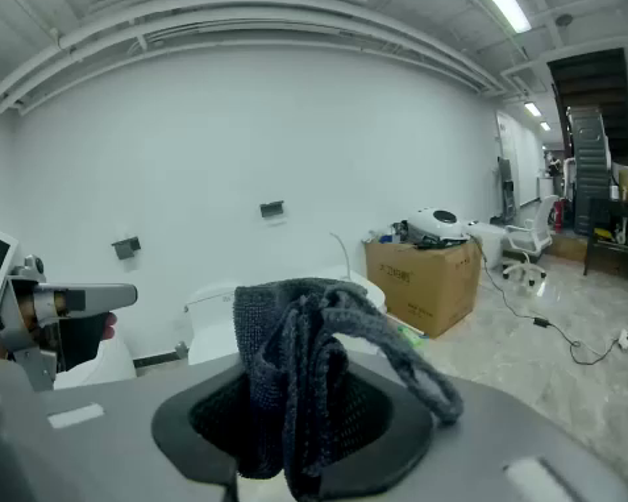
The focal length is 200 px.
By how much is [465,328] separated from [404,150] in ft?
5.91

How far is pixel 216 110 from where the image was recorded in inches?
48.04

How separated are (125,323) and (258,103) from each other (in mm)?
2147

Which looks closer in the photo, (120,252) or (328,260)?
(120,252)

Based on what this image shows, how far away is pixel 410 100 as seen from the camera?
1.89 meters

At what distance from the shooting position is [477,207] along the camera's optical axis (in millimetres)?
2675

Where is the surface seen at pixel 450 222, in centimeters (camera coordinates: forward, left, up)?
(132.2, -100.9, 20.8)

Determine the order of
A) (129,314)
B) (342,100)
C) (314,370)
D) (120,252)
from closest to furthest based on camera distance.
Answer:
(314,370) < (120,252) < (129,314) < (342,100)

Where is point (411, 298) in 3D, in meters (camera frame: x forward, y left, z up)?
(1.475, -0.765, -0.369)

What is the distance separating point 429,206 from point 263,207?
1.93 metres

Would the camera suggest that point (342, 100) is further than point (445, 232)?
Yes

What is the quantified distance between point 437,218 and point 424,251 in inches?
11.82

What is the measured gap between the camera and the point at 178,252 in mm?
1302

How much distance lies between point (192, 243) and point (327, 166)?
4.157 feet

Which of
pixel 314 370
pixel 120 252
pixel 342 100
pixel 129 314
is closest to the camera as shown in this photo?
pixel 314 370

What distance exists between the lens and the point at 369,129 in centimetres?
174.0

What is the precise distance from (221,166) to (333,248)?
3.810 feet

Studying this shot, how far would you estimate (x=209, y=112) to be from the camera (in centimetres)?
120.6

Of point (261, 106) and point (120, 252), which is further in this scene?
point (261, 106)

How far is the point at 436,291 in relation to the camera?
1261 millimetres

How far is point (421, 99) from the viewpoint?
6.397 ft

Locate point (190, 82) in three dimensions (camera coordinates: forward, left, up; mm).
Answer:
(1088, 932, 1326)

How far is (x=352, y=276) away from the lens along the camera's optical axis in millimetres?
1494
